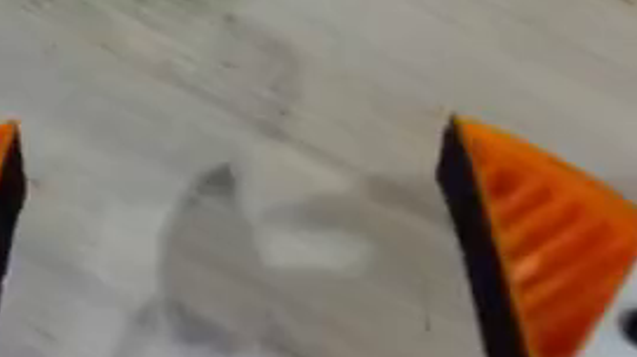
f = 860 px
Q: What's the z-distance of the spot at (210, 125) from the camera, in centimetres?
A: 42.1 centimetres.
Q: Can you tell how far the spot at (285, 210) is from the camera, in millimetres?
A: 422 millimetres.
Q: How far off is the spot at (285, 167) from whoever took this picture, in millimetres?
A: 422 millimetres.
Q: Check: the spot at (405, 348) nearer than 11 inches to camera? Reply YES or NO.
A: NO.
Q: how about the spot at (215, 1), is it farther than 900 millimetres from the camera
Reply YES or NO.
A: NO.
